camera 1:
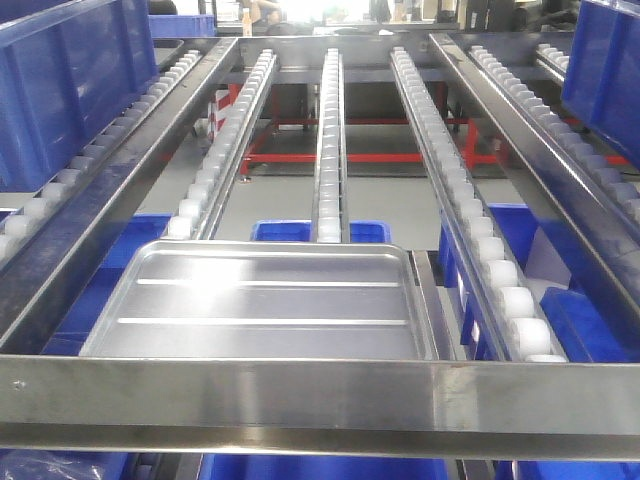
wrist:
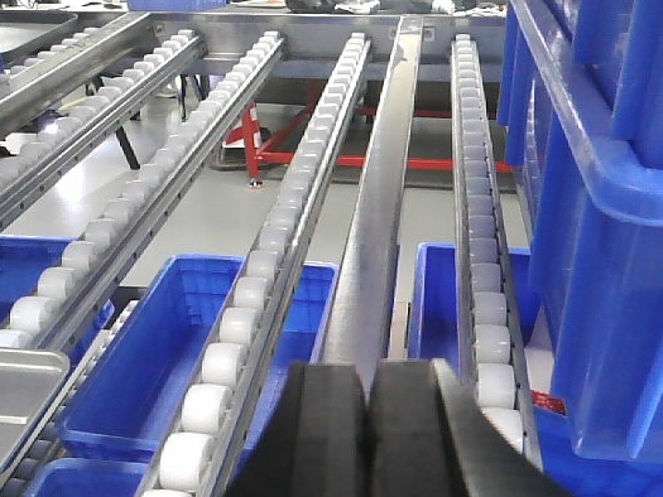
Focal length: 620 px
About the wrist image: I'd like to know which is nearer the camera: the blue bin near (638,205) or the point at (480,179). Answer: the blue bin near (638,205)
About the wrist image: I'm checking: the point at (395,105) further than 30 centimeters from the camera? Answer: yep
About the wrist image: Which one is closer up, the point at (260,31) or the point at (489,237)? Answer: the point at (489,237)
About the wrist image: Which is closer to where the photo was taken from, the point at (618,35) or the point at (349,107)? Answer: the point at (618,35)
